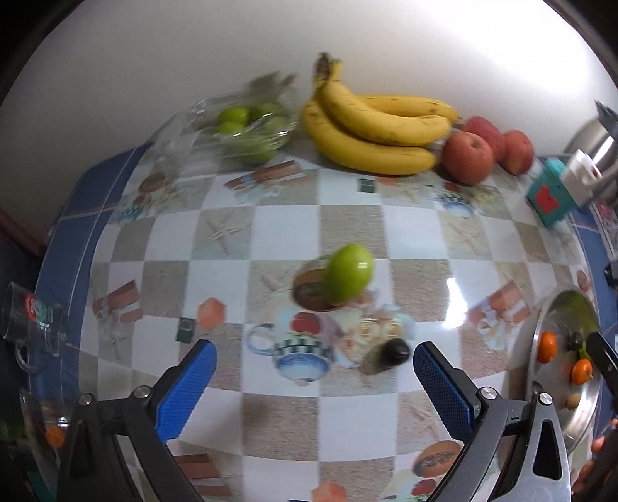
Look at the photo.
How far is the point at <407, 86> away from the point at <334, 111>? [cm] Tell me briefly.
About 15.9 cm, straight-line.
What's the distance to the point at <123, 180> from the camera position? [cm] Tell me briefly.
Its depth is about 29.6 cm.
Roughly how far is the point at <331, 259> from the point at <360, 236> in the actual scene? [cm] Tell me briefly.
I get 5.6 cm.
